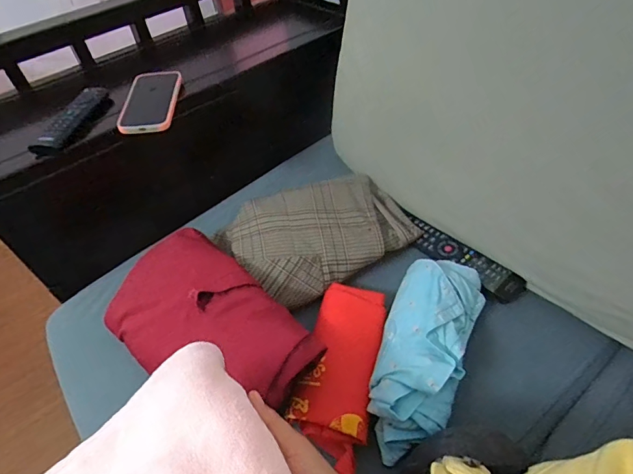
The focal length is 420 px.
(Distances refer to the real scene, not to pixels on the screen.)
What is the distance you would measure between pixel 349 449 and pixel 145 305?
34.5 cm

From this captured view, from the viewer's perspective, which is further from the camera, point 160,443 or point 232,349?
point 232,349

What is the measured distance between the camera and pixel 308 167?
844mm

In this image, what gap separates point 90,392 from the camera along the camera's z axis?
2.074 ft

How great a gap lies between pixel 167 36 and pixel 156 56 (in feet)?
0.175

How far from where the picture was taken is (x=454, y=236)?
687 millimetres

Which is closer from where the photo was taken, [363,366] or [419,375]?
[419,375]

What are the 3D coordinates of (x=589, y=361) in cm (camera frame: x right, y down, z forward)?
(36.0, 16.4, 55.1)

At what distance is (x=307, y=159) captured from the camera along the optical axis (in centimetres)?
88.1

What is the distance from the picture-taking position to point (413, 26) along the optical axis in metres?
0.559

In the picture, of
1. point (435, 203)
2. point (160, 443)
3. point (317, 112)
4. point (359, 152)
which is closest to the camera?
point (160, 443)

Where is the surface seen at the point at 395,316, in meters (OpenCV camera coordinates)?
(0.106, 0.107, 0.562)

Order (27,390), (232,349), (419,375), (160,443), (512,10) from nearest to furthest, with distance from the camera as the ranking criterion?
(160,443), (512,10), (419,375), (232,349), (27,390)

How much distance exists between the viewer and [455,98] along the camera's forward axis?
545 millimetres

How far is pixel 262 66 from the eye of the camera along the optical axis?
879 millimetres

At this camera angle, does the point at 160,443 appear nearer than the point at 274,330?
Yes

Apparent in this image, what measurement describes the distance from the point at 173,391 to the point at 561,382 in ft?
1.607

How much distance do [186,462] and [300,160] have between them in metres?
0.686

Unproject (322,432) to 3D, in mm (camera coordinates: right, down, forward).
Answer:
(7, 235, 501)

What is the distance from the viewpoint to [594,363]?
1.795ft

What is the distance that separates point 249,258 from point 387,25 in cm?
39.5

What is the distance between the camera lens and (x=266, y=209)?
70.2cm

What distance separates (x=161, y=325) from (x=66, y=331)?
242 millimetres
